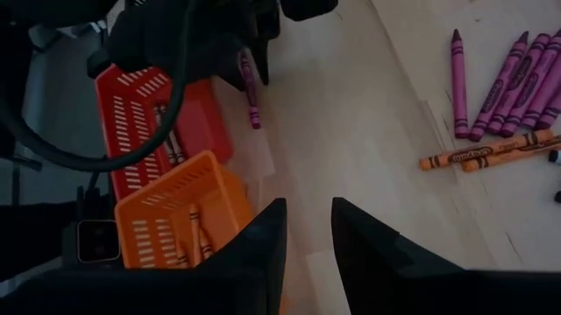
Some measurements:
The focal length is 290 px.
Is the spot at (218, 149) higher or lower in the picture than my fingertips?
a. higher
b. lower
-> a. higher
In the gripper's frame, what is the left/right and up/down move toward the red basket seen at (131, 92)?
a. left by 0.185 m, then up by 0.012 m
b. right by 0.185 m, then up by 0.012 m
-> a. left by 0.185 m, then up by 0.012 m
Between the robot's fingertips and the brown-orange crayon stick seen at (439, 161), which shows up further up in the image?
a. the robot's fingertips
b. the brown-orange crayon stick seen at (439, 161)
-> b. the brown-orange crayon stick seen at (439, 161)
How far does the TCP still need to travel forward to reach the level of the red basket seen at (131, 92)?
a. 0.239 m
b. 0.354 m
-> a. 0.239 m
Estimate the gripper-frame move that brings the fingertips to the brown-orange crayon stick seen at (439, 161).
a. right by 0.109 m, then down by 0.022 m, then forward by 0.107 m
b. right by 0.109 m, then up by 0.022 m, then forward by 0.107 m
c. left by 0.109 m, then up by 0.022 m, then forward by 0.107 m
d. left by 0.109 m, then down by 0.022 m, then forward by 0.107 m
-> a. right by 0.109 m, then down by 0.022 m, then forward by 0.107 m
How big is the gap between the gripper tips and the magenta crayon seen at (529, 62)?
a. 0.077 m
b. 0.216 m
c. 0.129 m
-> b. 0.216 m
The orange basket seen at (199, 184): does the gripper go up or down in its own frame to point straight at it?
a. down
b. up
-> a. down
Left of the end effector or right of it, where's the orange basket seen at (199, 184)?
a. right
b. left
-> b. left
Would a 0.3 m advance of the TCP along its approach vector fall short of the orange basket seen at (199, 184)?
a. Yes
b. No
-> b. No
